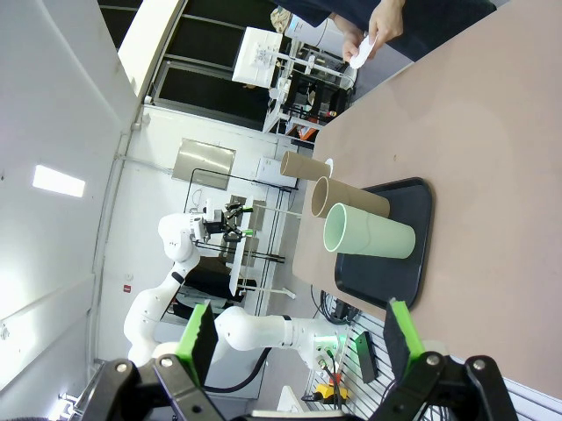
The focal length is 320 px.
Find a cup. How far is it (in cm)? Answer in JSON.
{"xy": [354, 231], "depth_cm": 51.0}
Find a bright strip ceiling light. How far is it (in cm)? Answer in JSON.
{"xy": [47, 179], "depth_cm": 215.9}
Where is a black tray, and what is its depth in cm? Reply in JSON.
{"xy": [375, 280], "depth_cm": 66.5}
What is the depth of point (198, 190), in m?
4.300
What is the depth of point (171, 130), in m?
4.285
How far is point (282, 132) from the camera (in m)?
4.017
